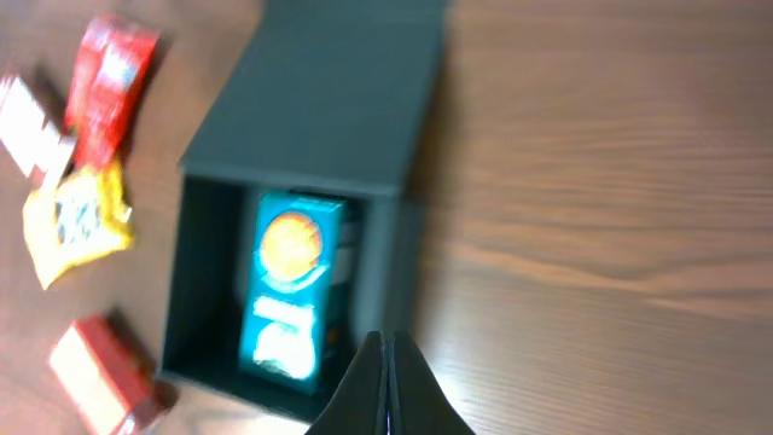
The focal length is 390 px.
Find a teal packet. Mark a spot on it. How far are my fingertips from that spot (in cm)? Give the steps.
Where the fingertips would meet: pixel (382, 359), depth: about 9.5 cm
Teal packet: pixel (302, 266), depth: about 33.3 cm
Ahead = object depth - fingertip depth = 33.3 - 9.5 = 23.8 cm
Right of the fingertips: about -6.8 cm
Down from the fingertips: about 0.8 cm
Total distance = sqrt(ahead^2 + right^2 + down^2) = sqrt(23.8^2 + (-6.8)^2 + 0.8^2) = 24.8 cm
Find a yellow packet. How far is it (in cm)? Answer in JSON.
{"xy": [76, 213], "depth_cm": 46.3}
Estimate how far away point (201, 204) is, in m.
0.36
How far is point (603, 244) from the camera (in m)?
0.30
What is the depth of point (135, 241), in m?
0.46
